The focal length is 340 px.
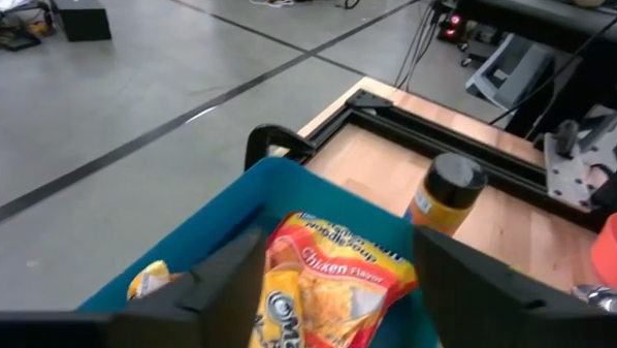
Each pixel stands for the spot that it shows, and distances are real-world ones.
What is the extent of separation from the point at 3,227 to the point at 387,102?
144.2 centimetres

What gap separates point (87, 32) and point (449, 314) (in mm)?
3009

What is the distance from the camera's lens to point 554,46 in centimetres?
74.8

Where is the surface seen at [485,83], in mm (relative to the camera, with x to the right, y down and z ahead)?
(859, -441, 1622)

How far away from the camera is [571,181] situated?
1.468ft

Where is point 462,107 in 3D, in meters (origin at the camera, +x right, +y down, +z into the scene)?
(1.206, -0.516, 2.613)

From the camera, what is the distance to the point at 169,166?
1575 mm

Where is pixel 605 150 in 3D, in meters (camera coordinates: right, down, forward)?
(0.394, -0.031, 0.438)

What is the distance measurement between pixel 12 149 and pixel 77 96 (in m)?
0.51

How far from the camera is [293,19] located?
3.54 m

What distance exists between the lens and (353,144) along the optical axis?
0.46 metres

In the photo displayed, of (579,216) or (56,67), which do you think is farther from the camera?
(56,67)

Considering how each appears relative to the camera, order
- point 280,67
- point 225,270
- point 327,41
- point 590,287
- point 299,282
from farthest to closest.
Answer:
point 327,41 > point 280,67 > point 590,287 > point 299,282 > point 225,270

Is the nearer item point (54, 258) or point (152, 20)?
point (54, 258)

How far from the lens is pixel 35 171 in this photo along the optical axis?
142.2cm

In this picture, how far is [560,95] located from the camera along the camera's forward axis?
0.77 metres

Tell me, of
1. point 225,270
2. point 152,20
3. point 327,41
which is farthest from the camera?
point 327,41

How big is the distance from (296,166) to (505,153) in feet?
1.16

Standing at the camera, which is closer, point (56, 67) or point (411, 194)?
point (411, 194)

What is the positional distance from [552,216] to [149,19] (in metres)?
3.29

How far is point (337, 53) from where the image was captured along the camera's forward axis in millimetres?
3012

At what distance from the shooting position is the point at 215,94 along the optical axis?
84.30 inches

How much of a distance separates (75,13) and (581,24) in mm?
2805
